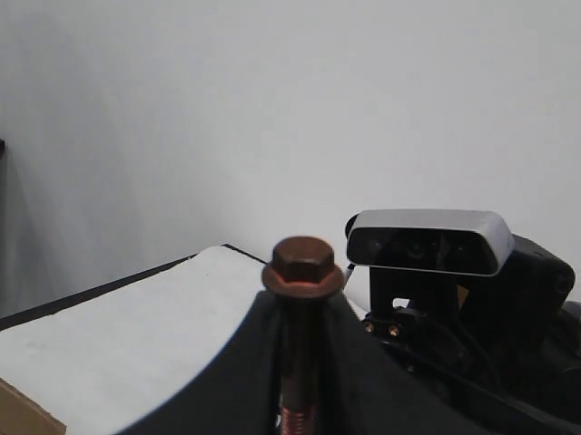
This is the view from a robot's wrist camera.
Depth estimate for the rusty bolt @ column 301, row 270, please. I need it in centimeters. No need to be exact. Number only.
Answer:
11
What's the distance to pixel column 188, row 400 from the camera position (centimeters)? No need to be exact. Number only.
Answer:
7
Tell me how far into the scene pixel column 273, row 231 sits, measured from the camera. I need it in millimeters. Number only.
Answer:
851
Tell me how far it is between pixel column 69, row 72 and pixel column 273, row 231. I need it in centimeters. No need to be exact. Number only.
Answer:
64
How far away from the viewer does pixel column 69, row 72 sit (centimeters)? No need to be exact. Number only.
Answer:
106
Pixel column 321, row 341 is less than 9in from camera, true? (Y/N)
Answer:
Y
